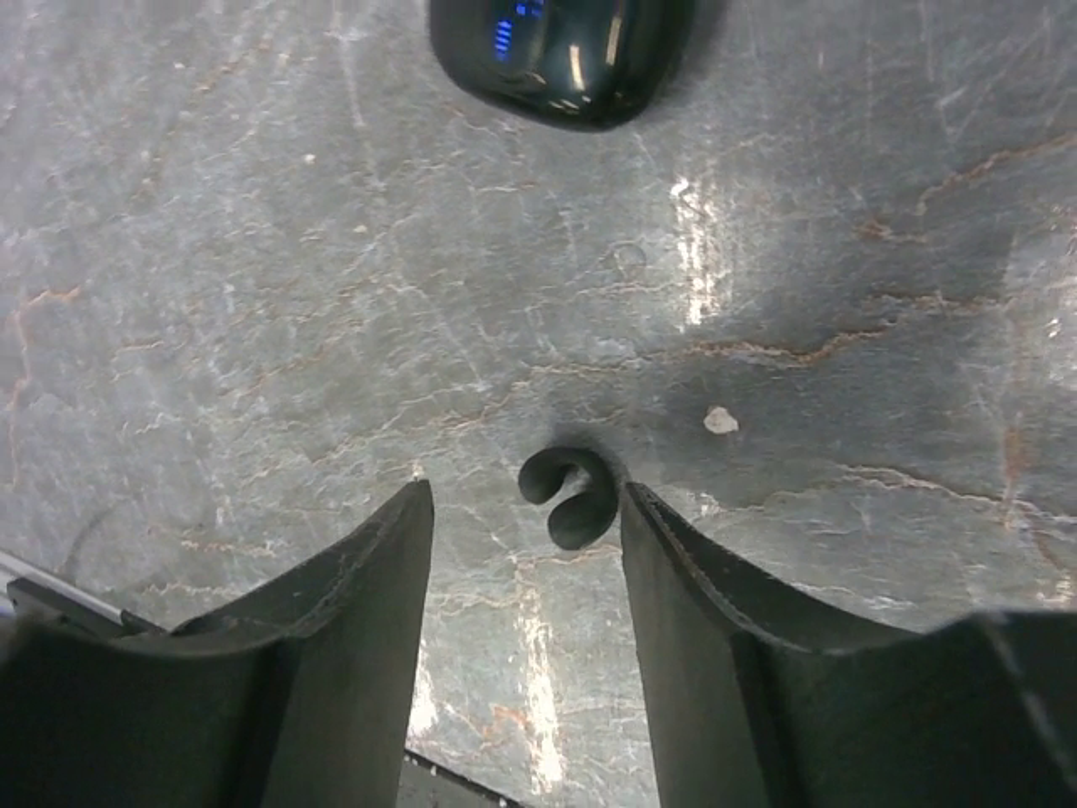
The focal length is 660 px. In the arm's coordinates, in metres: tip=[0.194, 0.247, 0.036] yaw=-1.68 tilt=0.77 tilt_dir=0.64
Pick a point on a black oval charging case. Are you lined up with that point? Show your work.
Black oval charging case: at (566, 63)
Where the gripper would land if it went straight down: (578, 462)
Offset right in the picture ≈ 0.008 m
Offset up in the picture ≈ 0.088 m
Picture right, in the arm's axes = (cos(yaw), sin(yaw)) = (cos(-1.68), sin(-1.68)) = (-0.109, -0.994)
Picture up, in the arm's axes = (-sin(yaw), cos(yaw)) = (0.994, -0.109)
Move = offset right × picture right + offset up × picture up = 0.008 × (-0.109, -0.994) + 0.088 × (0.994, -0.109) = (0.087, -0.018) m
Target = tip + move = (0.194, 0.247) + (0.087, -0.018) = (0.281, 0.229) m
Length of the move = √(0.087² + (-0.018)²) = 0.089 m
Lined up (within 0.02 m)? 0.089 ≥ 0.02, so no
